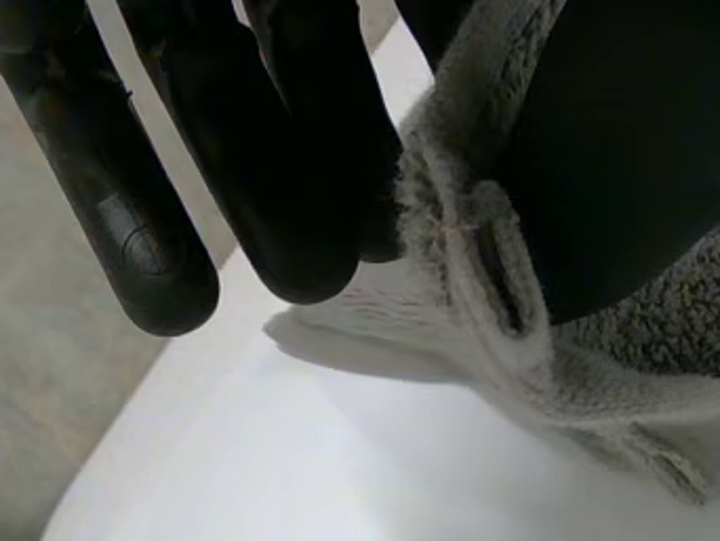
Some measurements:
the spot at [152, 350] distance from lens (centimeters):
63.2
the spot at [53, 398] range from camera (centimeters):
61.5
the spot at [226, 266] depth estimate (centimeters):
63.2
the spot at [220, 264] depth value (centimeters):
64.0
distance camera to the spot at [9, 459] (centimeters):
61.1
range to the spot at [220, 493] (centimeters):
38.9
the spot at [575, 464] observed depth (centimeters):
21.6
